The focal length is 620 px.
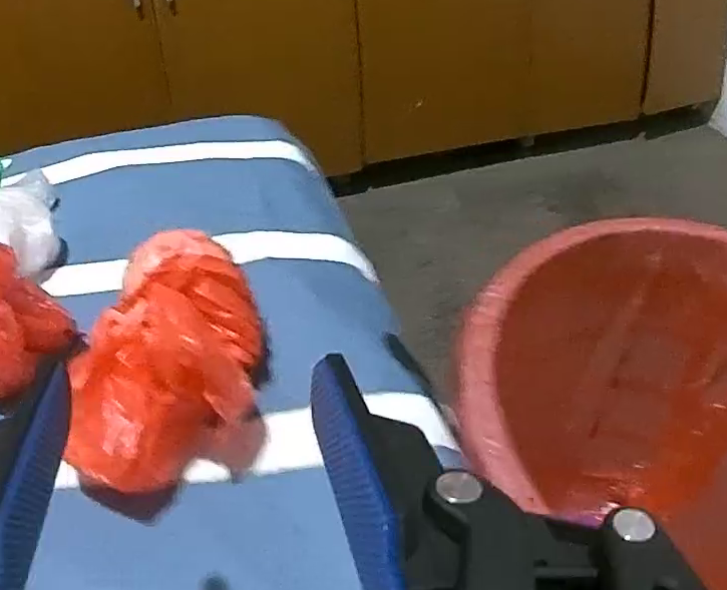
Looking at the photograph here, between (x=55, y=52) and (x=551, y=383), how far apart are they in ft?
3.23

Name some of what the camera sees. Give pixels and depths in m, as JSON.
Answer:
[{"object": "red basket", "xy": [699, 431], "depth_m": 0.401}, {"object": "red bag", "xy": [167, 381], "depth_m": 0.214}]

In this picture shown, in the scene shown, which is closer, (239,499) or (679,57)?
(239,499)

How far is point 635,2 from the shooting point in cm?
125.2

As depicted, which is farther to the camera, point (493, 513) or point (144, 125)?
point (144, 125)

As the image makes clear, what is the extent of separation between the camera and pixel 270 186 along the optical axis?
398 mm

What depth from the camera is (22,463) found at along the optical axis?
0.08 meters

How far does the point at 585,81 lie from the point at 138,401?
4.564 ft

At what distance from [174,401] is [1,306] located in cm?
9.1

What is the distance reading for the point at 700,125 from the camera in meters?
1.58

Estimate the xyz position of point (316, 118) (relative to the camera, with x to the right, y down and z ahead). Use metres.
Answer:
(-0.087, -0.347, 1.186)

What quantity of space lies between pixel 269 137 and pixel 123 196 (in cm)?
12.9

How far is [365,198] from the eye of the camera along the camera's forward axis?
1315 millimetres

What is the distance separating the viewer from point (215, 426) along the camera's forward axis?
0.746 ft

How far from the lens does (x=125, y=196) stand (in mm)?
387

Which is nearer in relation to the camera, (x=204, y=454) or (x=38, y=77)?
(x=204, y=454)

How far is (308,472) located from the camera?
231mm

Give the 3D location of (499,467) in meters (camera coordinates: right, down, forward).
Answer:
(0.055, 0.066, 0.231)
